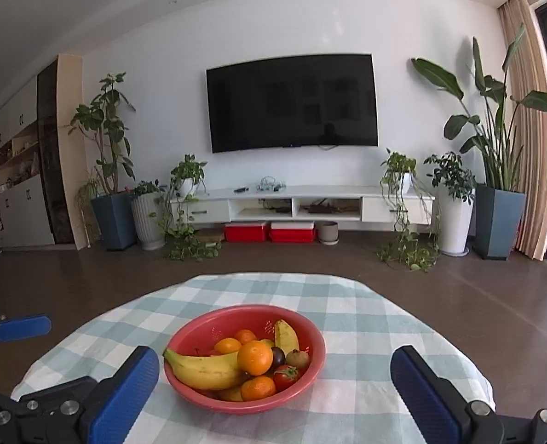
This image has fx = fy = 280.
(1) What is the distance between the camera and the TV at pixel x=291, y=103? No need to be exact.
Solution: It's about 2.1 metres away.
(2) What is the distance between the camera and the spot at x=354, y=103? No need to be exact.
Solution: It's about 2.0 metres away.
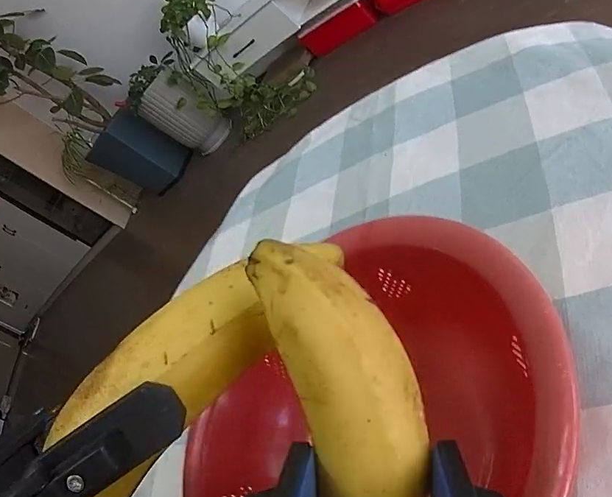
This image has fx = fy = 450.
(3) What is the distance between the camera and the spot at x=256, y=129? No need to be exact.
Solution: It's about 2.0 metres away.
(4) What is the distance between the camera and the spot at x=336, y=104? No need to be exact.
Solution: It's about 1.6 metres away.
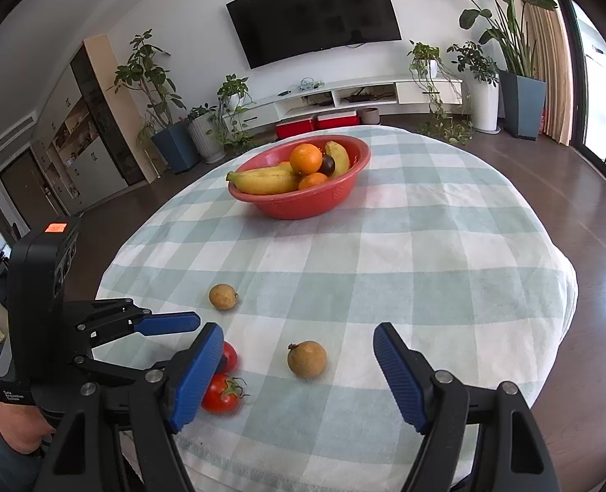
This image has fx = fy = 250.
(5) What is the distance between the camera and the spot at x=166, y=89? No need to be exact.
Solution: It's about 2.0 metres away.
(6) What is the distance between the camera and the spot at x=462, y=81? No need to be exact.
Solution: It's about 1.3 metres away.
